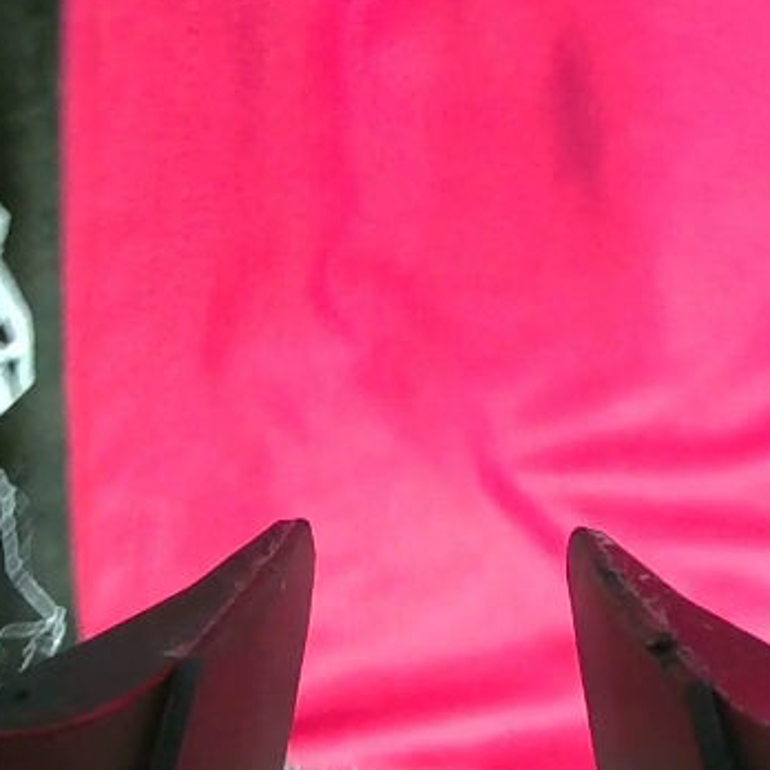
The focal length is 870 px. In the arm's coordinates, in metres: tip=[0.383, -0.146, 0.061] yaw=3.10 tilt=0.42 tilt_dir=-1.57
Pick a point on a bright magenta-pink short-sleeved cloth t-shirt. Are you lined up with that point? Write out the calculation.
Bright magenta-pink short-sleeved cloth t-shirt: at (625, 231)
Going straight down, the gripper lands at: (447, 416)
Error right in the picture ~ 0.036 m
Error up in the picture ~ 0.044 m
Picture right, in the arm's axes = (cos(yaw), sin(yaw)) = (cos(3.10), sin(3.10)) = (-0.999, 0.042)
Picture up, in the arm's axes = (-sin(yaw), cos(yaw)) = (-0.042, -0.999)
Move = error right * picture right + error up * picture up = 0.036 * (-0.999, 0.042) + 0.044 * (-0.042, -0.999) = (-0.038, -0.042) m
New position = tip + move = (0.383, -0.146) + (-0.038, -0.042) = (0.345, -0.188) m
Length of the move = sqrt((-0.038)**2 + (-0.042)**2) = 0.057 m
Lined up (within 0.02 m)? 0.057 >= 0.02, so no
